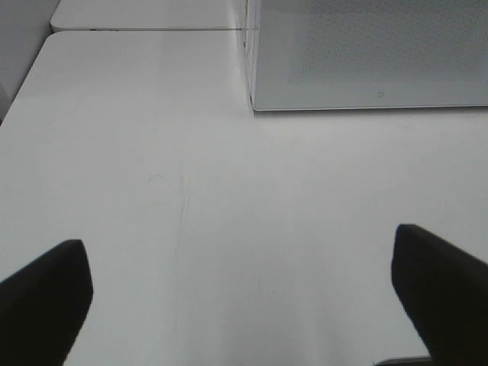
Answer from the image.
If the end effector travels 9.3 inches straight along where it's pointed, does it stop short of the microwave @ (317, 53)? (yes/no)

Yes.

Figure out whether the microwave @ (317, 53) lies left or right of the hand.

right

